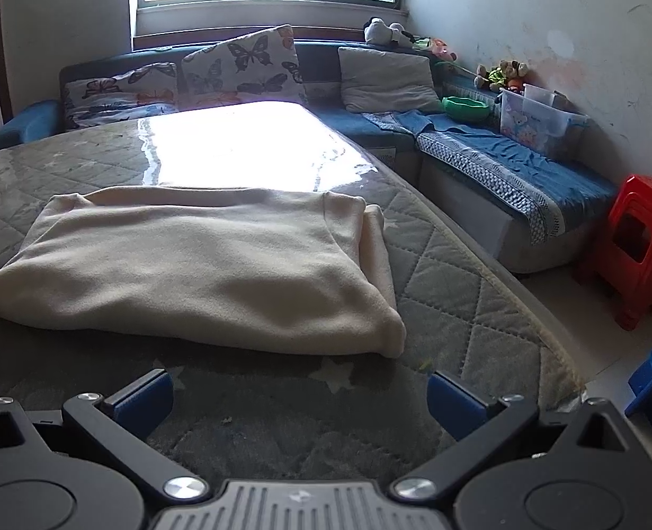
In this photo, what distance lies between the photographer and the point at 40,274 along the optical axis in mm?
208

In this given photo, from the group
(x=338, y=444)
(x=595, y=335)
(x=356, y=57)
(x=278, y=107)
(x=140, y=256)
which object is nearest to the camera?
(x=338, y=444)

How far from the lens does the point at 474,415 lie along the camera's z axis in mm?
96

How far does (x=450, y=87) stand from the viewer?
2236mm

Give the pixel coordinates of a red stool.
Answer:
[639, 250]

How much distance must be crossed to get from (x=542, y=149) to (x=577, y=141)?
0.687ft

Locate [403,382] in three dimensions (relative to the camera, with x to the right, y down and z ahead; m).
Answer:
(0.041, 0.061, 0.195)

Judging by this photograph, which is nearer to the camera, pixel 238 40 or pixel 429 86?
pixel 238 40

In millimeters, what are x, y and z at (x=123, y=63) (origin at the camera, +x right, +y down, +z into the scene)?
(-1054, -1086, 1682)

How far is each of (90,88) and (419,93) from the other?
5.929ft

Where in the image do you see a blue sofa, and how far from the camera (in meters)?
[512, 171], 1.405 meters

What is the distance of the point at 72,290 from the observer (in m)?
0.206

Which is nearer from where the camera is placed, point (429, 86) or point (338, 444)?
point (338, 444)

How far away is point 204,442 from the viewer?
0.157 metres

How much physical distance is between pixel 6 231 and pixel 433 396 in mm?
396

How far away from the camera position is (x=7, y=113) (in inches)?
62.67

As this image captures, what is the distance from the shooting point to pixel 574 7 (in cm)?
137.0

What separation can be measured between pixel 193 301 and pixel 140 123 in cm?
52.3

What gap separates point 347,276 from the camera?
22.5 centimetres
